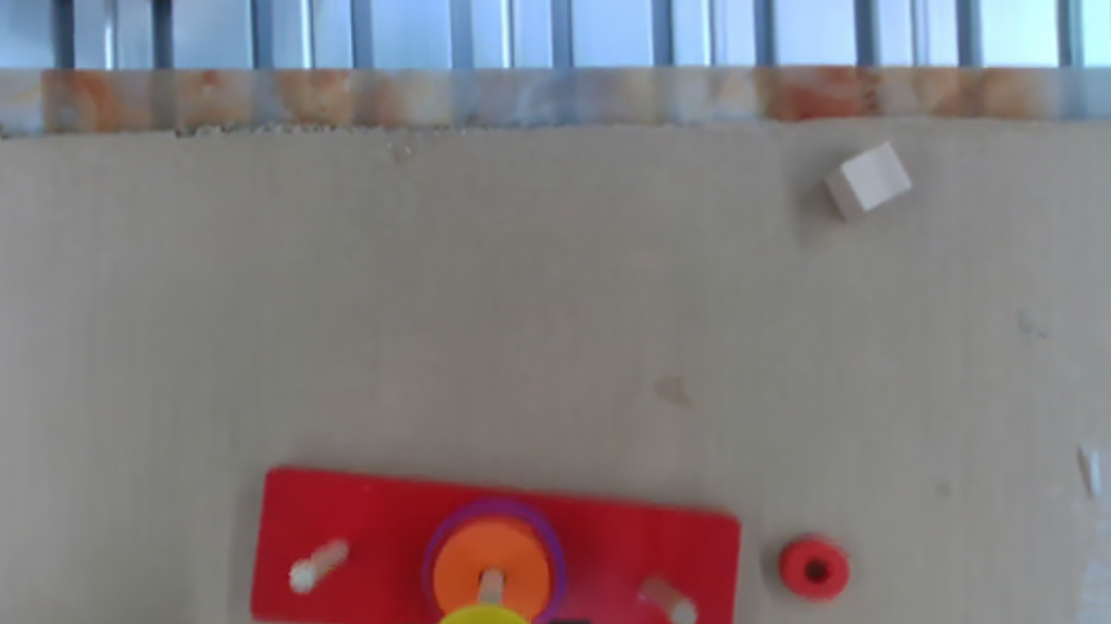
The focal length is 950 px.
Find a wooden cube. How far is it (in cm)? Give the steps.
Pixel: (868, 182)
Edges: (855, 158), (879, 204)
Size in pixels = sqrt((879 - 855)**2 + (204 - 158)**2) = 52 px
Physical size ~ 1.9 cm
Distance = focal length * physical size / size in pixels = 950 * 1.9 / 52 = 34.7 cm
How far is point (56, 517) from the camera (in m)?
0.370
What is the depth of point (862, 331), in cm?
36.6
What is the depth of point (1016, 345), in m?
0.365
